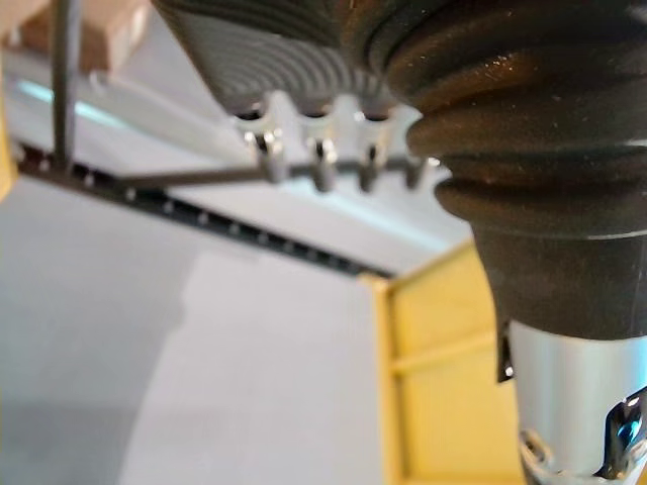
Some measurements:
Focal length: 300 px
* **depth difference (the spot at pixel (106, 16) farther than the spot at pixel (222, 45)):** 77 cm
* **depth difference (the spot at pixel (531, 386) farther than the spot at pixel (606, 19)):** 3 cm
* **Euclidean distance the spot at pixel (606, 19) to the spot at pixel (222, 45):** 8 cm
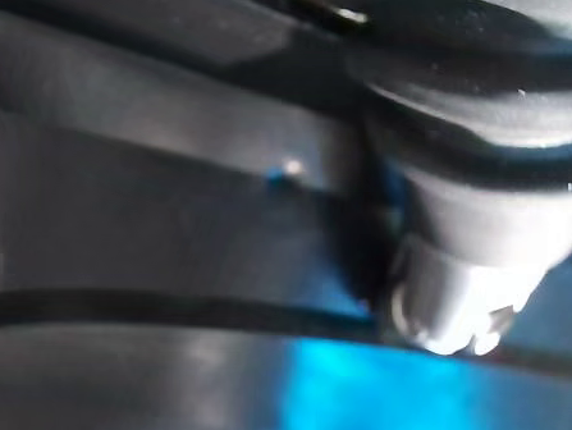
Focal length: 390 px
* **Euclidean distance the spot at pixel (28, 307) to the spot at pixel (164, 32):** 7 cm
